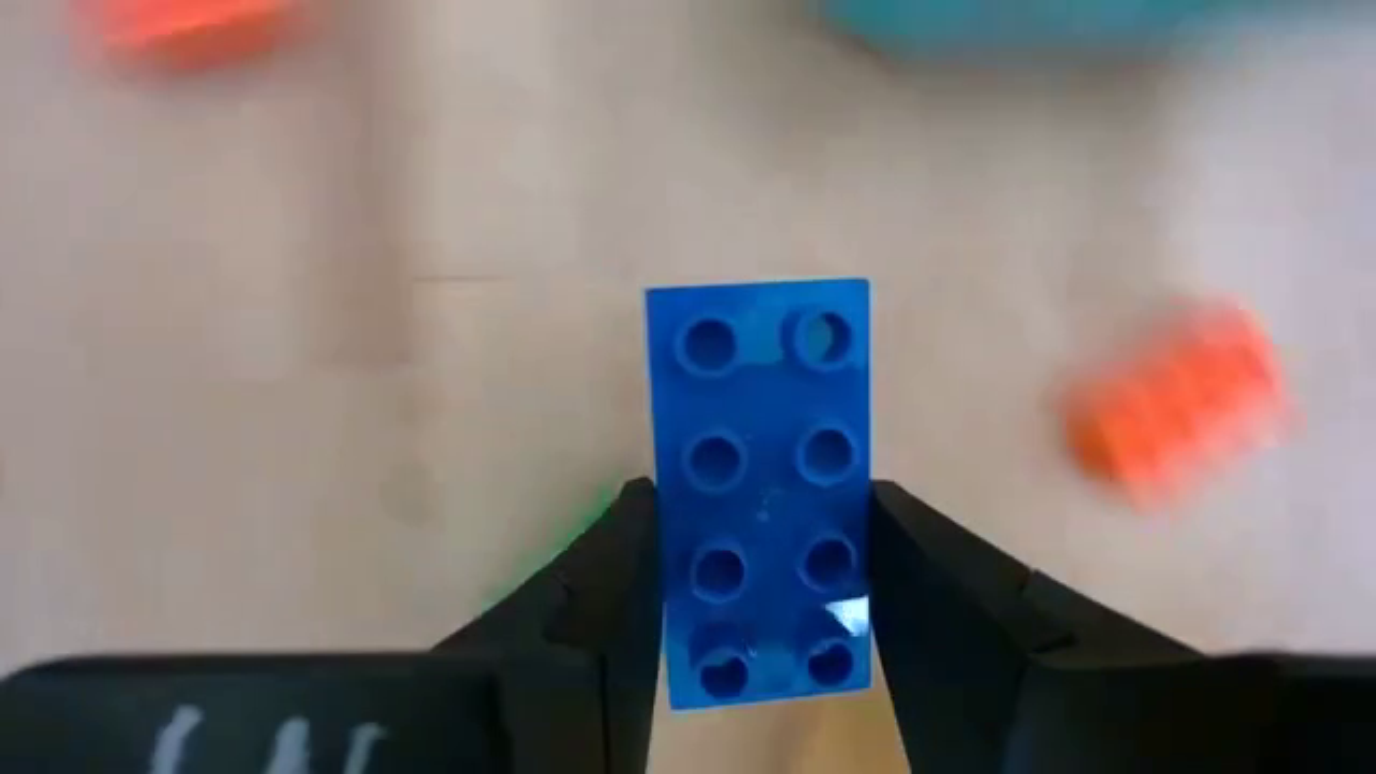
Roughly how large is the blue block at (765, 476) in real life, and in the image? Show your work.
True size ≈ 5.9 cm
Edge pixels: (756, 283), (777, 698)
Size in pixels = √((777 − 756)² + (698 − 283)²) = 416 px
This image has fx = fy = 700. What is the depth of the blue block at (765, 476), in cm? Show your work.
Distance = focal length × true size ÷ size in pixels = 700 × 5.9 ÷ 416 = 9.9 cm
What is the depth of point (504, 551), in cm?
19.2
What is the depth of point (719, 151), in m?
0.195
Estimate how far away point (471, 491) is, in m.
0.188
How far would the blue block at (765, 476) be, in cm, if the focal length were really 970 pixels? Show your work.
Distance = focal length × true size ÷ size in pixels = 970 × 5.9 ÷ 416 = 13.8 cm
